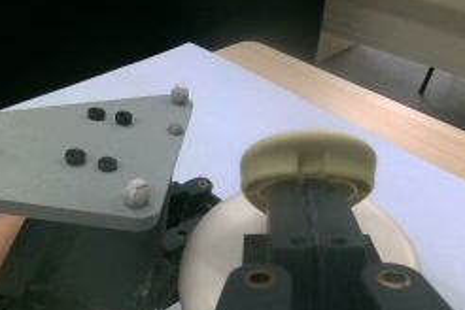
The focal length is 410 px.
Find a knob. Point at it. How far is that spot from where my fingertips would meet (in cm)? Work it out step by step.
Where the fingertips would meet: at (296, 210), depth ~ 11.2 cm
Knob: at (309, 161), depth ~ 10.4 cm
Ahead = object depth - fingertip depth = 10.4 - 11.2 = -0.8 cm
Right of the fingertips ~ 0.3 cm
Down from the fingertips ~ -1.3 cm
Total distance = sqrt(ahead**2 + right**2 + down**2) = sqrt((-0.8)**2 + 0.3**2 + (-1.3)**2) = 1.6 cm
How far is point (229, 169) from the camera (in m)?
0.34
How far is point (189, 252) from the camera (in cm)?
13.2
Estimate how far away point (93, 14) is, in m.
0.79
